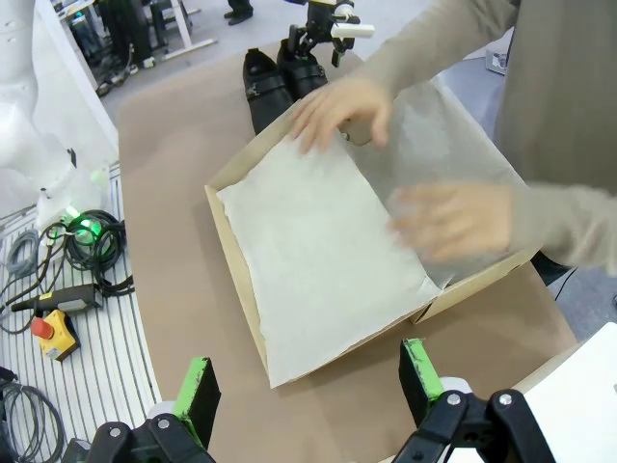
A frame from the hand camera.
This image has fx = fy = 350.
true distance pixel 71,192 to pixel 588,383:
96.7 cm
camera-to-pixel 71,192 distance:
66.2 cm
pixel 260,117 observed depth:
62.2 cm
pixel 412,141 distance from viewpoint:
54.9 cm
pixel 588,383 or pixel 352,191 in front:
pixel 588,383
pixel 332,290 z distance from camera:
42.1 cm
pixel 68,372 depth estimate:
56.9 cm
